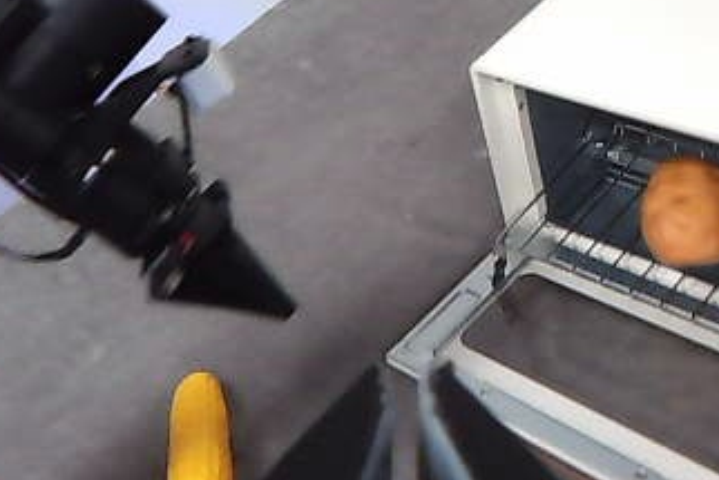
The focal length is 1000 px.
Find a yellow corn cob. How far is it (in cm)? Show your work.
Position in the image: (202, 463)
Endpoints: (170, 448), (228, 448)
Apparent size = 228 - 170 = 58 px
Physical size ≈ 4.0 cm
Depth = focal length · physical size / apparent size = 1000 · 4.0 / 58 = 69.0 cm
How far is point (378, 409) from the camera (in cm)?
11.4
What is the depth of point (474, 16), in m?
1.112
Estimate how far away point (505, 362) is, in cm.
75.1
